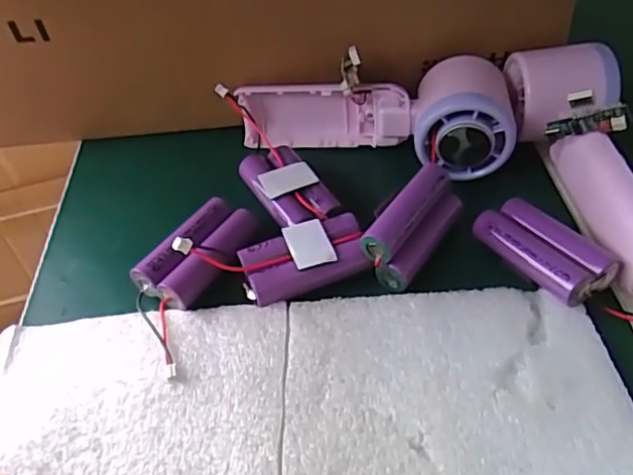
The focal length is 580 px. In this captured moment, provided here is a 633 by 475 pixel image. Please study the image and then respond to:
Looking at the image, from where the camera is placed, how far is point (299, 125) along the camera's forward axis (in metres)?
0.383

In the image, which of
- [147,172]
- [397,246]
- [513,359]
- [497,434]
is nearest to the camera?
[497,434]

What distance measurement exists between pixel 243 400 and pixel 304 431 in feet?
0.097

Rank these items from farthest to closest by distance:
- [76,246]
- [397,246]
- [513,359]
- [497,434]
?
[76,246] > [397,246] > [513,359] > [497,434]

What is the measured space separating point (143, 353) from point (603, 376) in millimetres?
203

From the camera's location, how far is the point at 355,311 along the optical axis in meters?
0.282

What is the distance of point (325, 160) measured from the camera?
0.384 m

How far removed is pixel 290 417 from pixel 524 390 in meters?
0.099

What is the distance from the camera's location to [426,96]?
0.346 meters

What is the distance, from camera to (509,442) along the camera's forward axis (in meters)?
0.231

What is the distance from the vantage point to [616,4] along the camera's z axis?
124.9cm

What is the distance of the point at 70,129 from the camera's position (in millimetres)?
386

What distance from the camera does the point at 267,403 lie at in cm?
24.7

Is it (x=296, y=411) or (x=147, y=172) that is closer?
(x=296, y=411)

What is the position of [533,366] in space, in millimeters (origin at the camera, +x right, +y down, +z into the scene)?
(95, 56, 255)

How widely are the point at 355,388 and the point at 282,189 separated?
12.6cm

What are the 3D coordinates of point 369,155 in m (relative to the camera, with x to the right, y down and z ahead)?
(0.034, -0.053, 0.377)

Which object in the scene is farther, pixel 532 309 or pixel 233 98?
pixel 233 98

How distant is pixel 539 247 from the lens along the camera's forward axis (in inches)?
11.33

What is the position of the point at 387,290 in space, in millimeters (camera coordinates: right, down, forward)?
(35, 27, 290)

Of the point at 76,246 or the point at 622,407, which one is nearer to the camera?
the point at 622,407

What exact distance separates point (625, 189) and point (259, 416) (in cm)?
20.8

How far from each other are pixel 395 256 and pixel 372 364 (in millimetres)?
57
